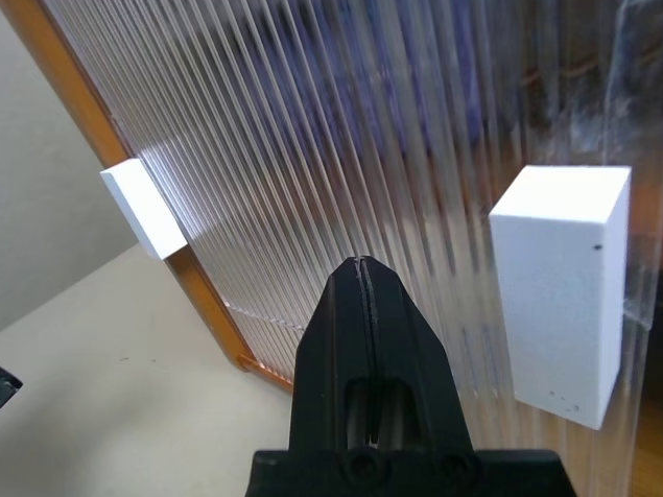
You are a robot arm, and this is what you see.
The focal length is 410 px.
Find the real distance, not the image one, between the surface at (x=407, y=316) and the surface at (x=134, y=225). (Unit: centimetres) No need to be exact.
19 cm
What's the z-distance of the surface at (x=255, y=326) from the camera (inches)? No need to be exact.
10 in
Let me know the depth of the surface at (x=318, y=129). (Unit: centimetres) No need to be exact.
13 cm
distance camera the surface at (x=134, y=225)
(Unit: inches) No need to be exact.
9 in
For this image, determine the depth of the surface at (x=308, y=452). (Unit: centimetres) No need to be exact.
6 cm
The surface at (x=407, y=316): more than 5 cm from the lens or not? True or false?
True
